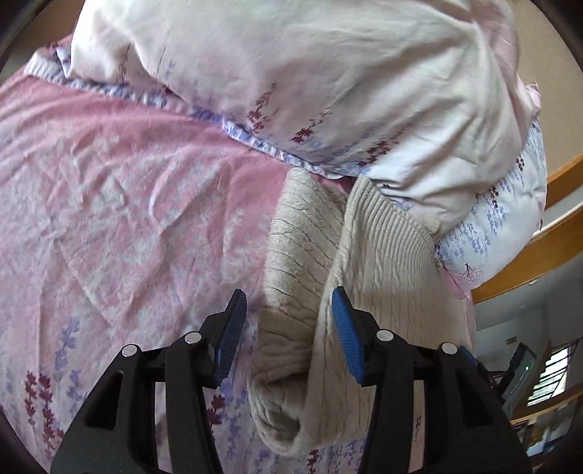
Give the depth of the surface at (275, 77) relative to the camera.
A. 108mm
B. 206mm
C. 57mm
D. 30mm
A
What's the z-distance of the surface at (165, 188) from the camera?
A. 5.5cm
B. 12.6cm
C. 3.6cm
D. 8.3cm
B
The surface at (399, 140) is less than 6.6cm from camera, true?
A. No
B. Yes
A
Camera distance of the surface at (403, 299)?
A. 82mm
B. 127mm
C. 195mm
C
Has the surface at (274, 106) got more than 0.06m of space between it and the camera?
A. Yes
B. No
A
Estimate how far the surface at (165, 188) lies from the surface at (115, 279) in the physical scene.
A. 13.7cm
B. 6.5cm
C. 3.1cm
B
